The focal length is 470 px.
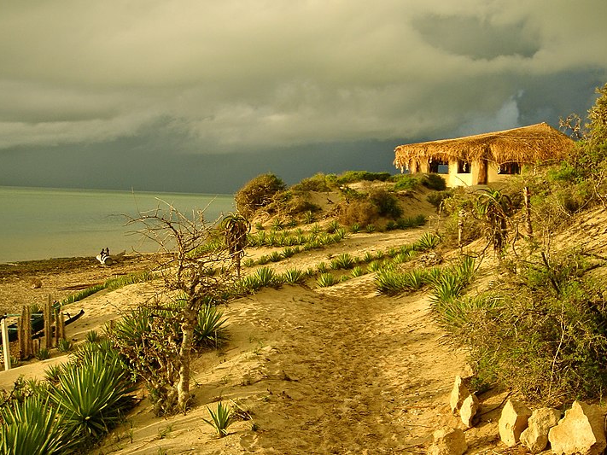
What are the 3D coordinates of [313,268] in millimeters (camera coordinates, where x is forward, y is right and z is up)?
(14934, 330, -1304)

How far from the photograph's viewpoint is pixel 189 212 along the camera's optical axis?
18.0 ft

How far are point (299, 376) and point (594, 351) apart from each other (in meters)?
3.57

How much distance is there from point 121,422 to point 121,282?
456 inches

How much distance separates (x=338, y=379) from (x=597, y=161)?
31.5 feet

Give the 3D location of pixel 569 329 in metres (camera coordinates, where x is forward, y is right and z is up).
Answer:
(4.44, 2.54, -0.97)

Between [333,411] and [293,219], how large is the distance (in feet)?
58.4

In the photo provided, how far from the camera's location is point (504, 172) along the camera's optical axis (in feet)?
77.7

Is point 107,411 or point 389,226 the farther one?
point 389,226

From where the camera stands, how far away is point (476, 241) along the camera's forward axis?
45.5ft

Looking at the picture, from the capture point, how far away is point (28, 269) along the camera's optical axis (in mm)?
25512

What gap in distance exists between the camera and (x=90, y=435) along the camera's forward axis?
5.36 m

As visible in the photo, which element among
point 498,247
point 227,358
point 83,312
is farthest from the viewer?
point 83,312

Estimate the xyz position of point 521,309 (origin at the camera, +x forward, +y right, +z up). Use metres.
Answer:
(4.99, 2.33, -0.88)

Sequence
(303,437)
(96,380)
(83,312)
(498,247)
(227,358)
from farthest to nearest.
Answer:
(83,312)
(498,247)
(227,358)
(96,380)
(303,437)

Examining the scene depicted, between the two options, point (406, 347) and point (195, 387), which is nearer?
point (195, 387)

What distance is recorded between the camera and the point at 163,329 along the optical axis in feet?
19.4

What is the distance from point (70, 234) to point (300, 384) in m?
42.7

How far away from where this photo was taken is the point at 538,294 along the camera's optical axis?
17.1ft

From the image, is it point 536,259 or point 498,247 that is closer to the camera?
point 536,259

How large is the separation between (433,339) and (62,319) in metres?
8.05

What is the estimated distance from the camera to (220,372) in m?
6.46

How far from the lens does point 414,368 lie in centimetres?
663
